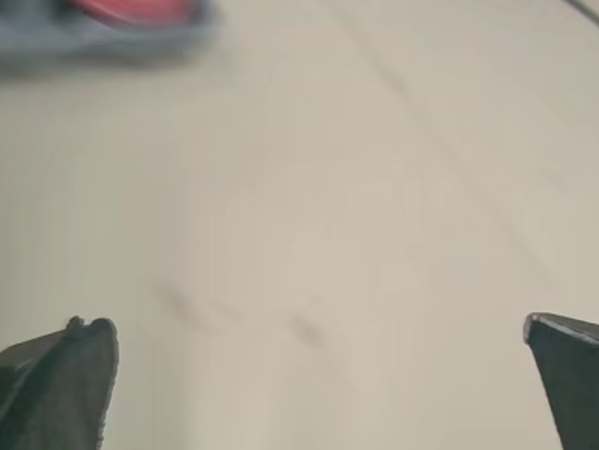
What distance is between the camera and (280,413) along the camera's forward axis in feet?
0.62

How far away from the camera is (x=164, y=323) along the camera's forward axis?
0.628ft

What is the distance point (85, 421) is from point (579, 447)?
0.226ft

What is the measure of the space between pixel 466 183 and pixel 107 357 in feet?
0.81

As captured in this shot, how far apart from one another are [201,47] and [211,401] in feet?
0.54

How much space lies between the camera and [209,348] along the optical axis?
0.634 ft

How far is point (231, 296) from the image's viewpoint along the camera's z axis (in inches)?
8.22

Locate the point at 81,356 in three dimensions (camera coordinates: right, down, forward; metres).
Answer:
(-0.031, 0.018, 0.084)

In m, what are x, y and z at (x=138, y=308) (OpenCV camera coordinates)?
(-0.051, 0.026, 0.190)

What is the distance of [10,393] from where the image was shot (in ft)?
0.21

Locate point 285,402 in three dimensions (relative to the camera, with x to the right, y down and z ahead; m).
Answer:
(-0.004, 0.057, 0.193)

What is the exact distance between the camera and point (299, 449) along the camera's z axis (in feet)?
0.61

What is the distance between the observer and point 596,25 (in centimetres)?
52.0

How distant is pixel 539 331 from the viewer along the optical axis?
0.10 meters

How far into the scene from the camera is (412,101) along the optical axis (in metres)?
0.34
